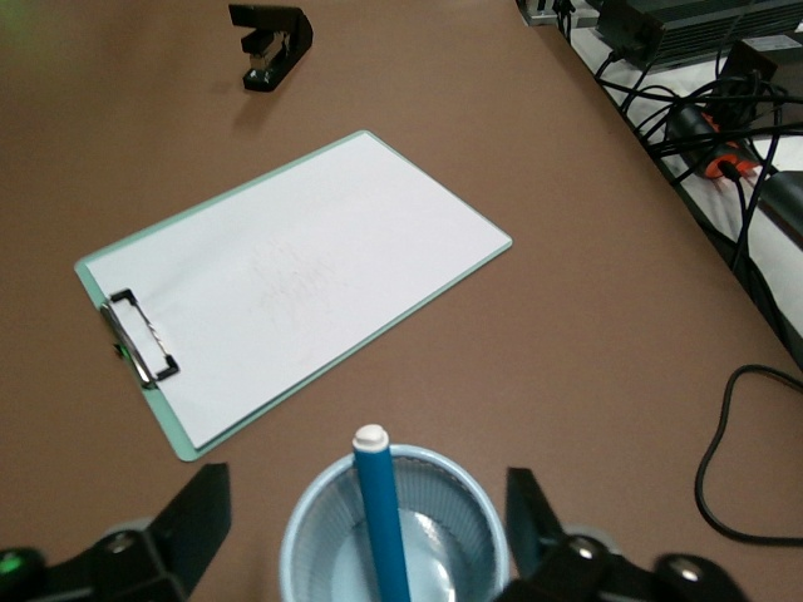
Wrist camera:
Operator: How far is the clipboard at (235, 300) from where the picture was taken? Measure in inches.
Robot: That's 15.1 inches.
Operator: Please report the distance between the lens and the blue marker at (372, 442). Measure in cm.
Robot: I'd estimate 19.6 centimeters.
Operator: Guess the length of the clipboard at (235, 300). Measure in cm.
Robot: 30.8 centimeters end to end.
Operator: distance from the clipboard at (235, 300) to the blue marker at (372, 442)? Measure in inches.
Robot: They're about 9.1 inches apart.
